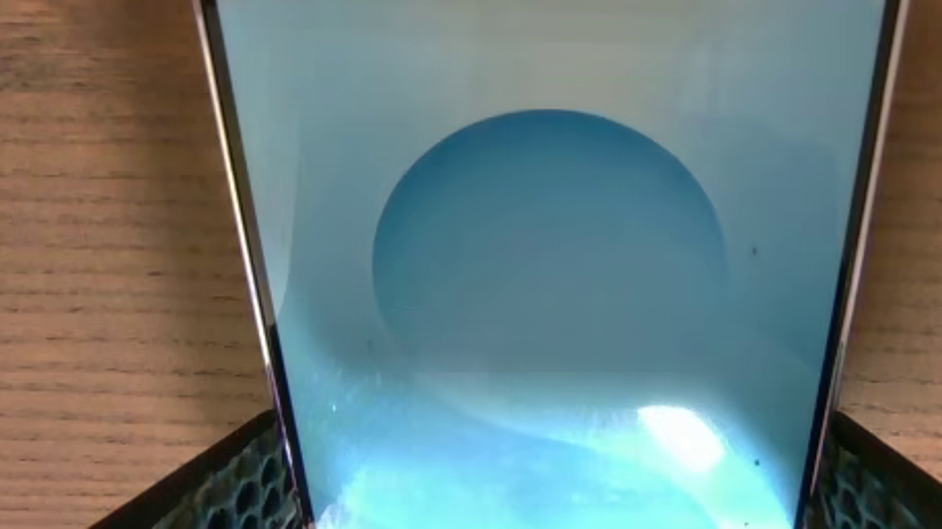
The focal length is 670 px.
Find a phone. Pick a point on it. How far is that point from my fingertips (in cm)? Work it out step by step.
Where the fingertips would meet: at (538, 454), depth ~ 9.5 cm
Phone: at (550, 44), depth ~ 6.4 cm
Forward = object depth - fingertip depth = 6.4 - 9.5 = -3.1 cm
Right of the fingertips ~ 0.1 cm
Down from the fingertips ~ -5.0 cm
Straight-line distance = sqrt(forward**2 + right**2 + down**2) = sqrt((-3.1)**2 + 0.1**2 + (-5.0)**2) = 5.9 cm
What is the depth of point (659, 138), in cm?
6.8
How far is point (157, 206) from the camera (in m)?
0.081
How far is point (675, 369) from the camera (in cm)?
7.8
